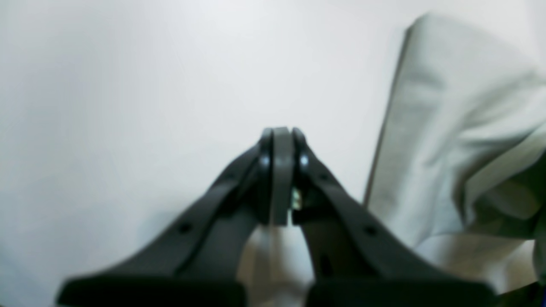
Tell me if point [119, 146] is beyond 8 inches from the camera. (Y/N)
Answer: N
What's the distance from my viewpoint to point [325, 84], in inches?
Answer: 5.4 inches
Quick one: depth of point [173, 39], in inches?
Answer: 4.5 inches
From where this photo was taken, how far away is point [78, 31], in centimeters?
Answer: 10.6 centimeters
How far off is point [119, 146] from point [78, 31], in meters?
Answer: 0.056 meters
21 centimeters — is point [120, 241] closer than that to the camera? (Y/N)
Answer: Y
